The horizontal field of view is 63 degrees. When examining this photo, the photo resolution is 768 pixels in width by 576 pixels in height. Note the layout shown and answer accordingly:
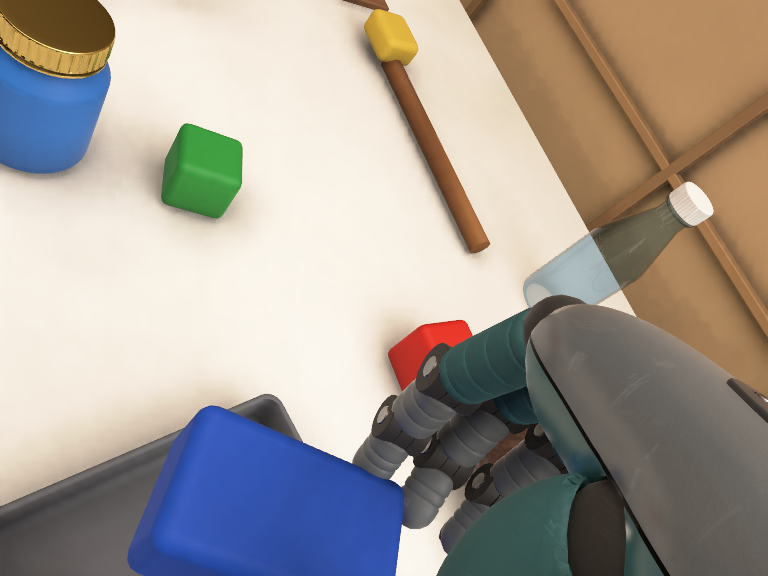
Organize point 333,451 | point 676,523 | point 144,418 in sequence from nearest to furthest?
point 676,523 → point 144,418 → point 333,451

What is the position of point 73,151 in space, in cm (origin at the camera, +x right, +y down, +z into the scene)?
(-19.4, -8.5, 39.4)

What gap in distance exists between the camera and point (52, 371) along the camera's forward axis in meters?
0.34

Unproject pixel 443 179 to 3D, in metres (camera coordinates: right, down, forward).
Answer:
(0.059, -0.107, 0.624)

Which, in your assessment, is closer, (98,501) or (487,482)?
(487,482)

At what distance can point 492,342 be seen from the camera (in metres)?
0.15

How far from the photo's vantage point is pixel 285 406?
16.24 inches

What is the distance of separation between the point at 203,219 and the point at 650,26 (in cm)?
61.9

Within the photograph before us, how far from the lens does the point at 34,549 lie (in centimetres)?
29.5

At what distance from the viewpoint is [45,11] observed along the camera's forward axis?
33.6cm

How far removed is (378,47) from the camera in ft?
2.19

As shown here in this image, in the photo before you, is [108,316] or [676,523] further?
[108,316]

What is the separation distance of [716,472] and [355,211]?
481mm

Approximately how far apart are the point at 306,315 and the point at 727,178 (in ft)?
1.75

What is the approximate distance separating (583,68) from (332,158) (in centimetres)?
45.3

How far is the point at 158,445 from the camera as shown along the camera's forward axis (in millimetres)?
320

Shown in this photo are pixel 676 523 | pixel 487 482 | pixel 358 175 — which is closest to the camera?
pixel 676 523

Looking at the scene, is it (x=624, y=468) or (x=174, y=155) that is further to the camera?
(x=174, y=155)

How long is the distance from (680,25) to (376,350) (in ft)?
1.87

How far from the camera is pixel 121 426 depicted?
1.144ft

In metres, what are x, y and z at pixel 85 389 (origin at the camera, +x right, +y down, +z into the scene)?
(-0.165, 0.056, 0.348)

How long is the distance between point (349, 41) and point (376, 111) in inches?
3.94

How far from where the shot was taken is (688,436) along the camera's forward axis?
88 mm
